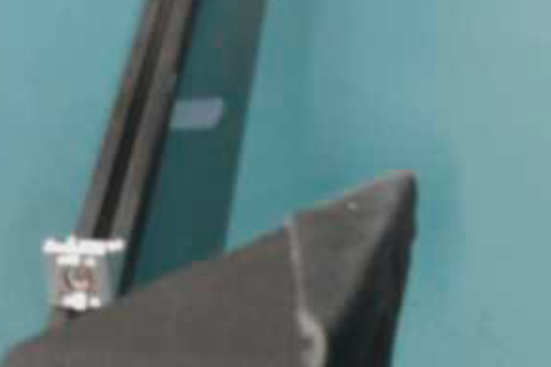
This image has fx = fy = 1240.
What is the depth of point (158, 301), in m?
0.096
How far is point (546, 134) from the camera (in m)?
0.547
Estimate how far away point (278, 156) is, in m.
0.519
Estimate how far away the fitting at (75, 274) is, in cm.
39.0
